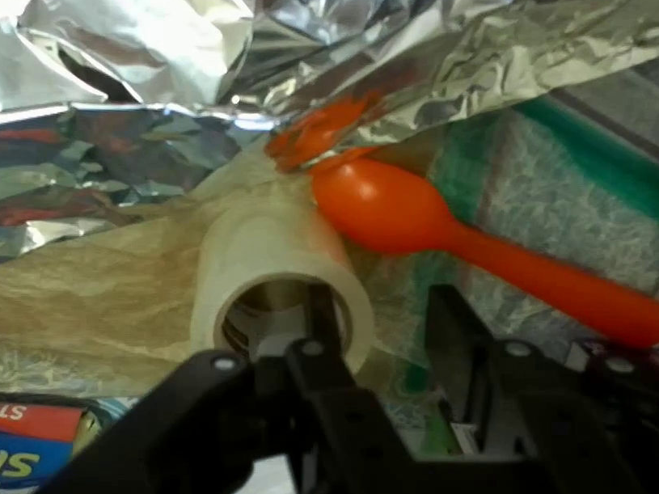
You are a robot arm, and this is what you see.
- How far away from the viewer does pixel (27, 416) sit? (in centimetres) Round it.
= 22
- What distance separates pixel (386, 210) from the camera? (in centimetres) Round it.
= 21
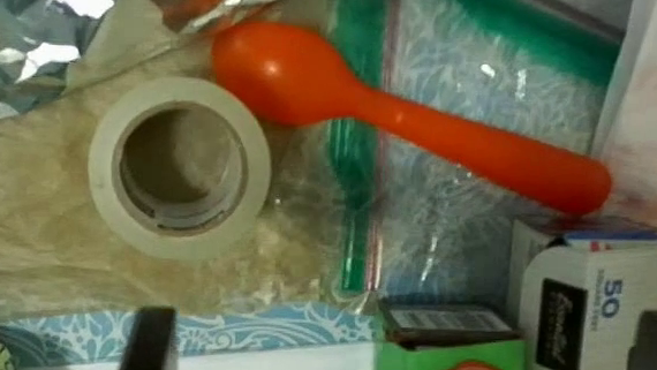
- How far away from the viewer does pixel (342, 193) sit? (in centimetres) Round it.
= 33
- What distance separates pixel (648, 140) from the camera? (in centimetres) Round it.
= 32
